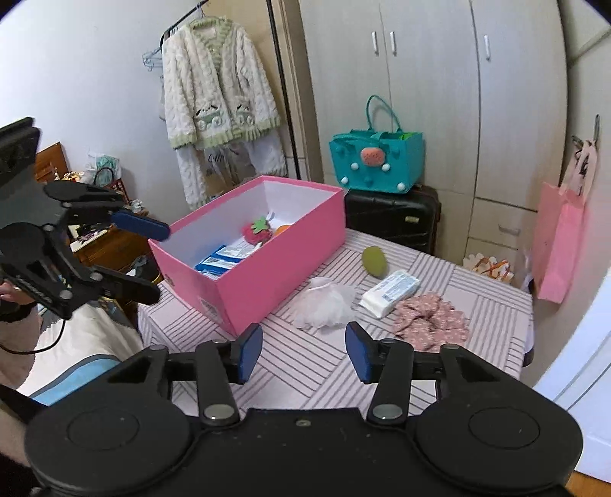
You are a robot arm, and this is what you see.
> depth check: the striped table at (492, 317) beyond the knitted cardigan at (214, 88)?
Options: Yes | No
No
> I'd like the distance from the camera to the pink box at (282, 267).
Options: 40.8 centimeters | 20.2 centimeters | 82.6 centimeters
40.8 centimeters
> Which is at a greater distance from the camera, the black suitcase at (393, 217) or the white tissue pack at (389, 292)?
Options: the black suitcase | the white tissue pack
the black suitcase
